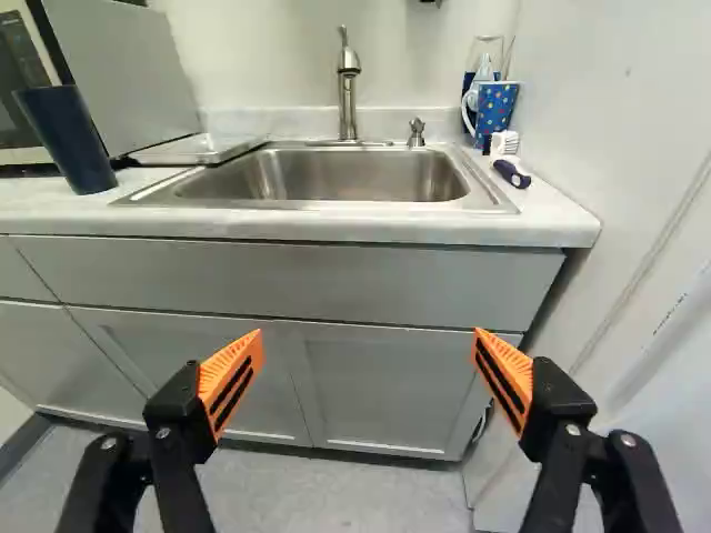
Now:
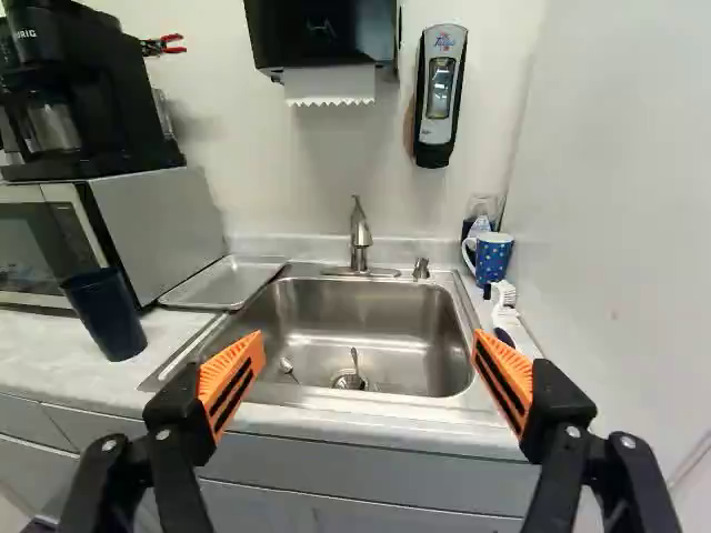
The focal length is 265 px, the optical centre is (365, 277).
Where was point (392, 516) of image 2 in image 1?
[385, 342]
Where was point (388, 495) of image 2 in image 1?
[380, 313]
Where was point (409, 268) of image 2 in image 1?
[403, 140]
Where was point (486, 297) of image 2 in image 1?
[485, 153]
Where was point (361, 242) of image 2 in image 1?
[348, 64]
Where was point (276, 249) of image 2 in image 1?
[255, 126]
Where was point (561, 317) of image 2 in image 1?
[568, 124]
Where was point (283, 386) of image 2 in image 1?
[267, 199]
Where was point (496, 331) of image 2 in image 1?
[495, 165]
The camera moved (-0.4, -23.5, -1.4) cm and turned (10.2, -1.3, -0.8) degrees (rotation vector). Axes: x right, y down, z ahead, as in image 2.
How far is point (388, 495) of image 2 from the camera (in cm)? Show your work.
Match in image 1: (380, 313)
Lens distortion: small
Corrected for the turn = (380, 313) rotated by (-10.2, 1.3, 0.8) degrees = (386, 363)
Shift in y = 363 - 495 = -132 px
Pixels from centre = 363 - 277 = 86 px
Depth = (focal length * move down - pixels from centre * move ahead) / shift = (265 * (-23.5) - 86 * (-1.4)) / (-132) = (-6227.5 - (-120.4)) / (-132) = -6107.1 / (-132) = 46.3 cm
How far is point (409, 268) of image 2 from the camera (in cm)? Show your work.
Match in image 1: (403, 140)
Lens distortion: small
Corrected for the turn = (403, 140) rotated by (-10.2, 1.3, 0.8) degrees = (408, 195)
Shift in y = 195 - 268 = -73 px
Pixels from centre = 195 - 277 = -82 px
Depth = (focal length * move down - pixels from centre * move ahead) / shift = (265 * (-23.5) - (-82) * (-1.4)) / (-73) = (-6227.5 - 114.8) / (-73) = -6342.3 / (-73) = 86.9 cm
